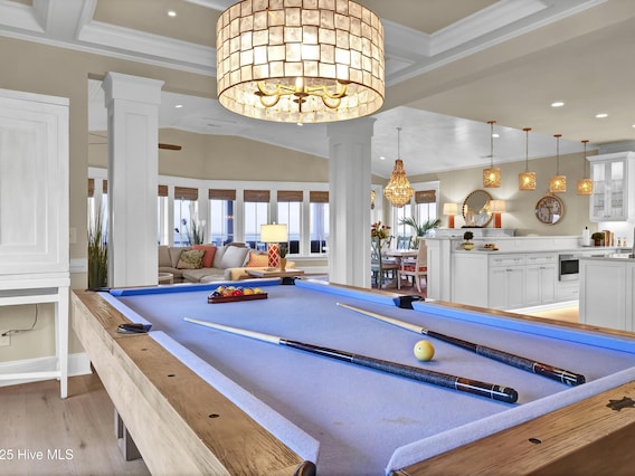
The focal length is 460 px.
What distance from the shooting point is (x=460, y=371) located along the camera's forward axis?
4.00ft

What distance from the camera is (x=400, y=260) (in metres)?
8.79

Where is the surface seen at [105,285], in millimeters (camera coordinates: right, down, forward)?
(-1885, 423, 4194)

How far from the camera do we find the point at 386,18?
3535mm

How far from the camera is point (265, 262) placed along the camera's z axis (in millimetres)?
7826

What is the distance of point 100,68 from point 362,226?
303 centimetres

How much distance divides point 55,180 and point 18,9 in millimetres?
1255

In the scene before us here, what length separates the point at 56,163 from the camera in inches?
132

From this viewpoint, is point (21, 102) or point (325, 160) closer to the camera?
point (21, 102)

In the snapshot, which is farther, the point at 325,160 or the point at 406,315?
the point at 325,160

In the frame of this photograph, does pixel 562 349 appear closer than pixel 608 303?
Yes

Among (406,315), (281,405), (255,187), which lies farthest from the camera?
(255,187)

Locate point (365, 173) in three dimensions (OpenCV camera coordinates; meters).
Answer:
(0.55, -0.74, 5.36)

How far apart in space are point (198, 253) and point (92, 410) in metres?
5.55

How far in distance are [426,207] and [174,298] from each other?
949cm

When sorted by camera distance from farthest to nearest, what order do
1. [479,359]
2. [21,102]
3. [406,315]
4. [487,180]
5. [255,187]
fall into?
[255,187] → [487,180] → [21,102] → [406,315] → [479,359]

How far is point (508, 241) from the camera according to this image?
6.54 metres

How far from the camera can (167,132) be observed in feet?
30.5

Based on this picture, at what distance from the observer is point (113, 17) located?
11.6 feet

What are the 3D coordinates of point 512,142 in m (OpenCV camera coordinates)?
(3.55, -1.74, 8.35)

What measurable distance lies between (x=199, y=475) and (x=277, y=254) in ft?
20.0

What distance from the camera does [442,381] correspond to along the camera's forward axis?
41.9 inches

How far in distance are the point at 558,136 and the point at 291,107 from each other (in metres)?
6.17
